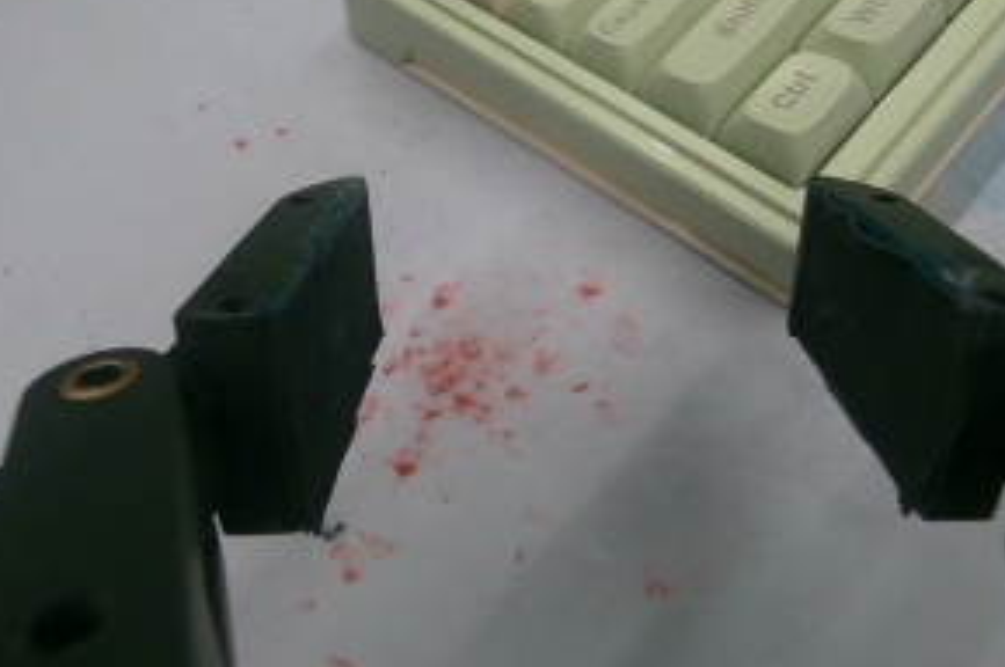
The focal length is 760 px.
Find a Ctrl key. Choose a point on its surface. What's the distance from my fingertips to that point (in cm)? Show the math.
Where the fingertips would meet: at (580, 249), depth ≈ 10.8 cm
Ctrl key: at (808, 102), depth ≈ 12.9 cm
Forward = object depth - fingertip depth = 12.9 - 10.8 = 2.1 cm
Right of the fingertips ≈ 4.0 cm
Down from the fingertips ≈ -2.6 cm
Straight-line distance = sqrt(forward^2 + right^2 + down^2) = sqrt(2.1^2 + 4.0^2 + (-2.6)^2) = 5.2 cm
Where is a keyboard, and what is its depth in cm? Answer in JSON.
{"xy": [728, 29], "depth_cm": 13.9}
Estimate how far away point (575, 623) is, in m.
0.125
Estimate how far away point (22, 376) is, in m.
0.182
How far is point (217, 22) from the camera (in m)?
0.233
